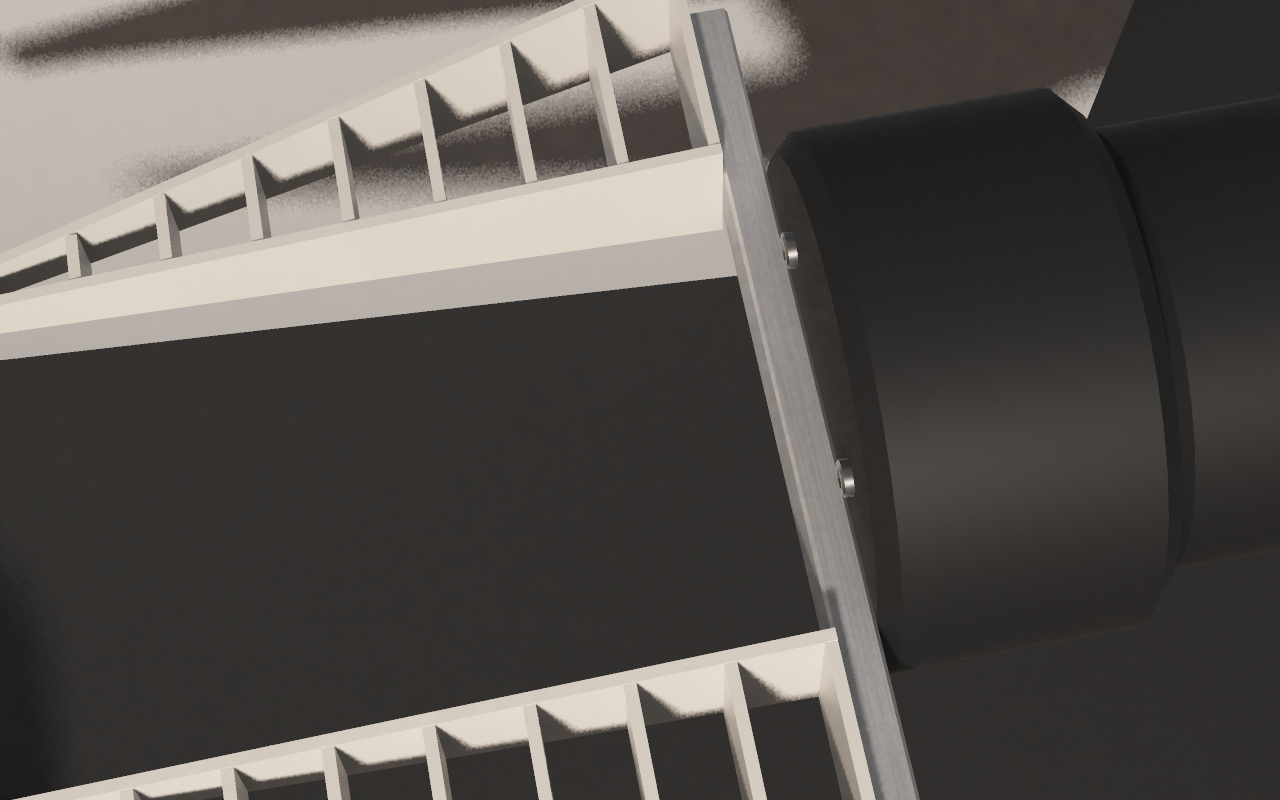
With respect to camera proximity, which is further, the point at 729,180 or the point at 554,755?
the point at 554,755

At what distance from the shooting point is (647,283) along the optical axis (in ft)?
1.827

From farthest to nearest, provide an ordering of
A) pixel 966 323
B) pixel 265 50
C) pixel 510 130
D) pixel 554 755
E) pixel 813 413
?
pixel 554 755 → pixel 510 130 → pixel 265 50 → pixel 813 413 → pixel 966 323

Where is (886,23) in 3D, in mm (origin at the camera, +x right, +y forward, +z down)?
(45, 453, -69)

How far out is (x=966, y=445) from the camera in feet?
0.985

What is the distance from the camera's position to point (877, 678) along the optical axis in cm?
31.3

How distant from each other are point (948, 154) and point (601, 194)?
55mm

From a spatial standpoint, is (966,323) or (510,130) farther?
(510,130)

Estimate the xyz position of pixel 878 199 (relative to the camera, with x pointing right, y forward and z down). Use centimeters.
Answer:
(3.0, 30.9, -2.5)

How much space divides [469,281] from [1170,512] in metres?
0.260

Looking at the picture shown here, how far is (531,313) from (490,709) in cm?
25.2

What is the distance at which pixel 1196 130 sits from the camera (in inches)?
12.79

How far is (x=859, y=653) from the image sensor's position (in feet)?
1.031

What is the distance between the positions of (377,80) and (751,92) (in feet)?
0.240

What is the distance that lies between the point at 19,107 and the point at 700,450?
174mm

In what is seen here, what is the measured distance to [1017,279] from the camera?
11.89 inches

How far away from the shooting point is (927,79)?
477mm

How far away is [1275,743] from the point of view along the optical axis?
52.4 cm

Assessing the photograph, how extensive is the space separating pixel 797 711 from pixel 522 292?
11.2 centimetres

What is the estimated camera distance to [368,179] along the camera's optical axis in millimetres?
488

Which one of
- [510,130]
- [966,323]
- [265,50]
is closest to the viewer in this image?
[966,323]

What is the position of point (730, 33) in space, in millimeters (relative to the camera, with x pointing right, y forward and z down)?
(13, 355, -53)

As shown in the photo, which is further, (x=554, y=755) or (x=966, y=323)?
(x=554, y=755)
